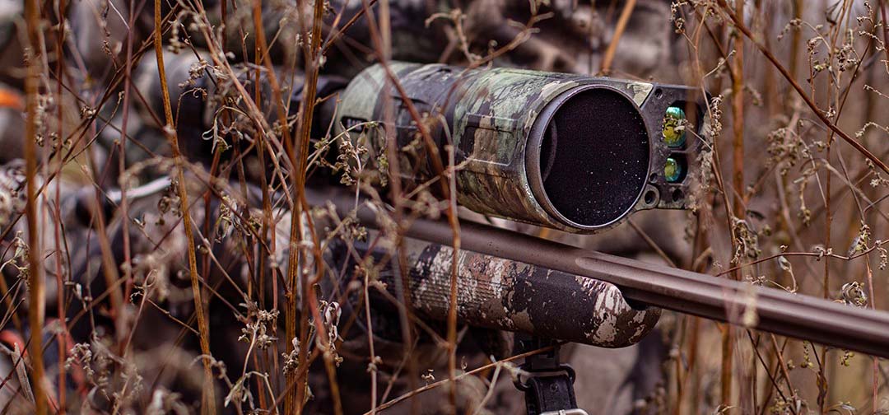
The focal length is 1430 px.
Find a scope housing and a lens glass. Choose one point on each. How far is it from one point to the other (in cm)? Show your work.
Scope housing: pixel (532, 139), depth ≈ 52.3 cm
Lens glass: pixel (595, 157), depth ≈ 54.3 cm
Offset across the image ≈ 2.6 cm
Depth offset = 54.3 - 52.3 = 2.0 cm
Total distance = √(offset across the image² + depth offset²) = √(2.6² + 2.0²) = 3.3 cm
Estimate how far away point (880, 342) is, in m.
0.460
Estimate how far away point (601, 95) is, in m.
0.535
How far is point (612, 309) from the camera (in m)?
0.537
